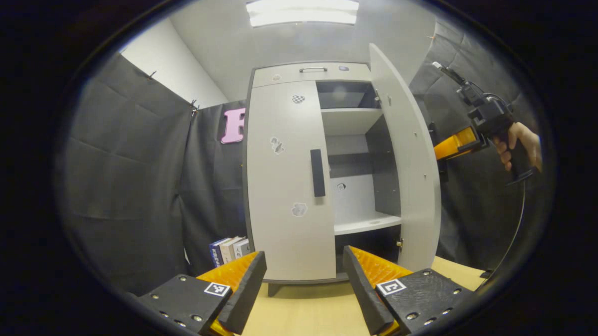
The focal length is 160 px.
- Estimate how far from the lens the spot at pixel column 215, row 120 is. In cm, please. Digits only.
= 118.4
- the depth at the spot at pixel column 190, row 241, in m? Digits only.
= 0.889
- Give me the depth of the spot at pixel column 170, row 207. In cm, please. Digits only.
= 81.4
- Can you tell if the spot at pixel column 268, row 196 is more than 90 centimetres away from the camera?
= Nope.
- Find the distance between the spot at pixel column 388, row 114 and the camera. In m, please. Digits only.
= 0.483
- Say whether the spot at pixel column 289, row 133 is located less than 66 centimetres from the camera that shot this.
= Yep.
